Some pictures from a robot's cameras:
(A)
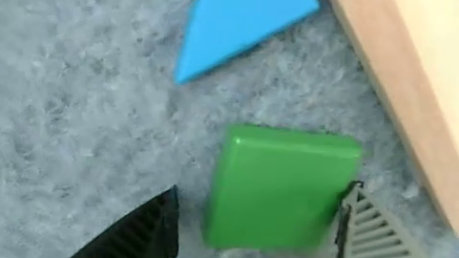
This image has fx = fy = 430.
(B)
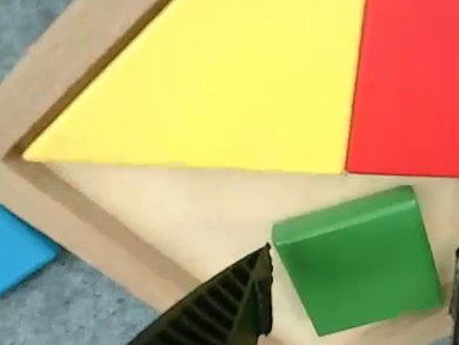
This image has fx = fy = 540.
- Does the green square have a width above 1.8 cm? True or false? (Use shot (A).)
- true
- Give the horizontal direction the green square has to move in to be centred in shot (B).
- left
